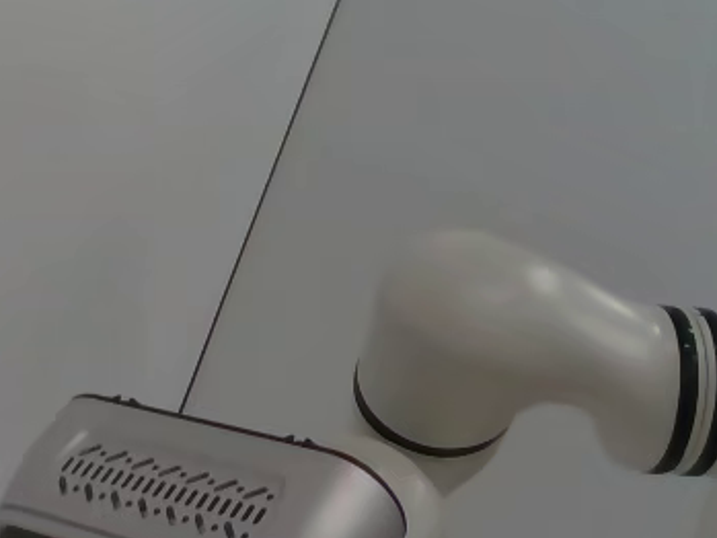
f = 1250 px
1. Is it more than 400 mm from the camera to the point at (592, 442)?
yes
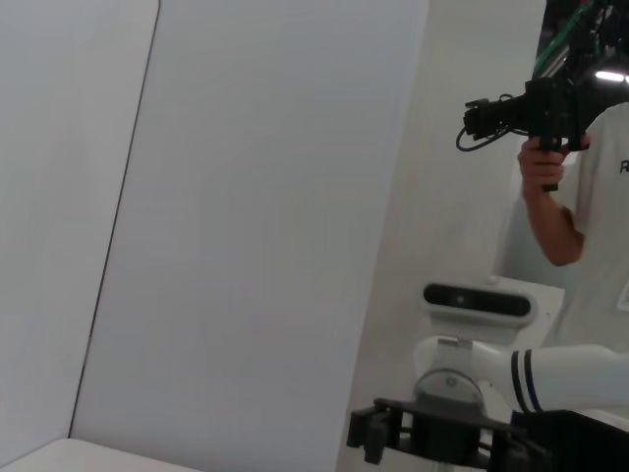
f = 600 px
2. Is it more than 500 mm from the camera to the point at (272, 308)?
yes
